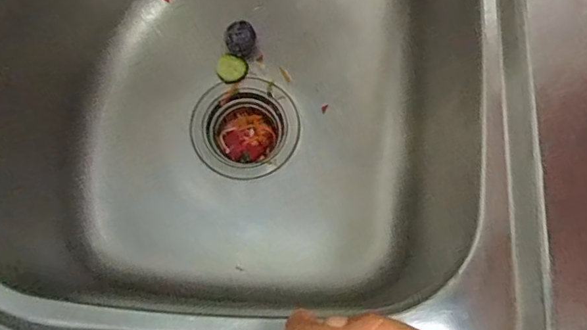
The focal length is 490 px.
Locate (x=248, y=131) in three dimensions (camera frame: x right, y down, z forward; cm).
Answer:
(-5.2, -3.8, 56.1)

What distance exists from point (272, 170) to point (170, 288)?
0.489 ft

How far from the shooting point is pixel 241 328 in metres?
0.284

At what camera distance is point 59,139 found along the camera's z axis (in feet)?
1.530

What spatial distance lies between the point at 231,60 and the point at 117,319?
318 mm

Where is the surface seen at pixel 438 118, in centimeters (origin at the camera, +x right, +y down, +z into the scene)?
(15.0, -4.8, 50.6)

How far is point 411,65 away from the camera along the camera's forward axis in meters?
0.537

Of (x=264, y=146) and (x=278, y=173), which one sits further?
(x=264, y=146)

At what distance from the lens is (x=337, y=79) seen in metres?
0.535

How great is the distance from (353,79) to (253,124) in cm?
12.4

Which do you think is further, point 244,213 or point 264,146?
point 264,146

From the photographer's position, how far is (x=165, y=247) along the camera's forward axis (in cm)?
45.6

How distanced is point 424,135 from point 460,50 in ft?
0.356

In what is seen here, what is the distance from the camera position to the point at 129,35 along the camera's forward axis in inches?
20.63

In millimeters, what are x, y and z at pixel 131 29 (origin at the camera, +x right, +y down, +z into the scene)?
(-172, -145, 525)

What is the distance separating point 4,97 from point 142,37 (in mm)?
147

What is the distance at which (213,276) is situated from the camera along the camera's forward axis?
0.454 m

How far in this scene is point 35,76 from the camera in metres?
0.475

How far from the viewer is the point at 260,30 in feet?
1.820

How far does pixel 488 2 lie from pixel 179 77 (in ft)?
1.021
